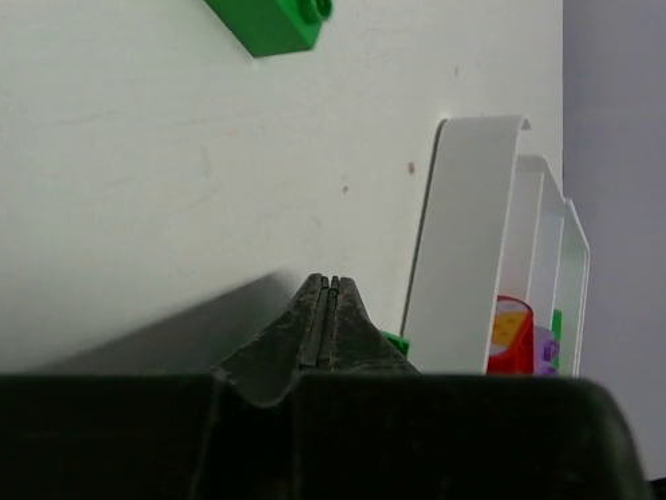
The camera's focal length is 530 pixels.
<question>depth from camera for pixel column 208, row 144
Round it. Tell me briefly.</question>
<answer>Its depth is about 12 cm.</answer>
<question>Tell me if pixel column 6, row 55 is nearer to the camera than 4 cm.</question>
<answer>No</answer>
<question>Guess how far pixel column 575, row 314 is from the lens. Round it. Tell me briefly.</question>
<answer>It's roughly 44 cm from the lens.</answer>
